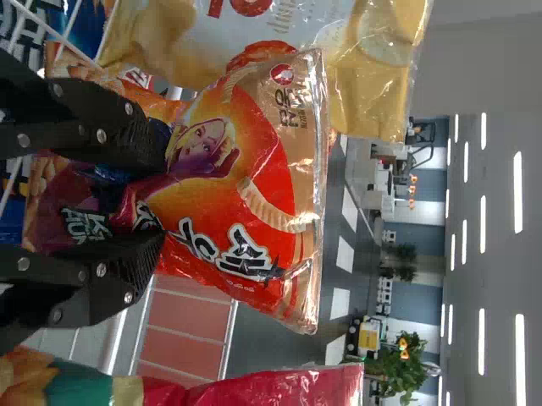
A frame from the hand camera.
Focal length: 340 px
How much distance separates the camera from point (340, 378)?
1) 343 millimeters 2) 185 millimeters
2)
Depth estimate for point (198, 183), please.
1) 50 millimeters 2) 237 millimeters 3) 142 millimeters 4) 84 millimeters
3)
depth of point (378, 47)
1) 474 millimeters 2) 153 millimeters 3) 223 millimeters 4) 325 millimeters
3)
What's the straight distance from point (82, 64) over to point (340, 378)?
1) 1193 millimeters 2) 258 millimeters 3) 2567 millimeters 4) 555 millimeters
2)
